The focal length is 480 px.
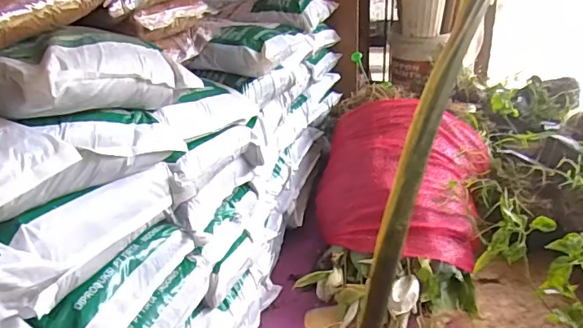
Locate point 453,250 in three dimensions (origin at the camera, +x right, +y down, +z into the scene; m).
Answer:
(0.398, 0.211, 1.187)

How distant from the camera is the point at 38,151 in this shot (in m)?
0.454

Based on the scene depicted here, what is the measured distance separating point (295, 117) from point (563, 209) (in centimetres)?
74.2

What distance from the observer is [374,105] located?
4.649 feet

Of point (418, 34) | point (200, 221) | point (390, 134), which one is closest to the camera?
point (200, 221)

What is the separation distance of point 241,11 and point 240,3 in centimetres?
4.9

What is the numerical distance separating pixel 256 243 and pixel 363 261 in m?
0.273

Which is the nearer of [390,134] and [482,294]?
[482,294]

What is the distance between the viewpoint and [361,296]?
1138 mm

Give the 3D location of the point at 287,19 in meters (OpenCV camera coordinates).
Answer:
(-0.014, -0.449, 1.498)

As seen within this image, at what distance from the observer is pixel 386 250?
248 mm

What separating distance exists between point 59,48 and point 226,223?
549 mm

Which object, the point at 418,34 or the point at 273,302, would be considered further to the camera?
the point at 418,34

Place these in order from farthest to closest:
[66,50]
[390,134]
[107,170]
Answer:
[390,134] → [107,170] → [66,50]

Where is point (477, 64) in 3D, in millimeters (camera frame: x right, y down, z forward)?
(883, -473, 2287)

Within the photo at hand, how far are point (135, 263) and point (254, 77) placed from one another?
1.637 feet

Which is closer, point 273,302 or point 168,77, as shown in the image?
point 168,77

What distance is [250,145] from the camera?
101.6 centimetres

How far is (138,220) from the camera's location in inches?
25.92

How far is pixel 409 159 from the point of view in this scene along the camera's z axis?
250 mm

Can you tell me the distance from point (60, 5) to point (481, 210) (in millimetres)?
1054

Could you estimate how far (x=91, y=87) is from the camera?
51.5cm

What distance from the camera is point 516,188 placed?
4.069ft
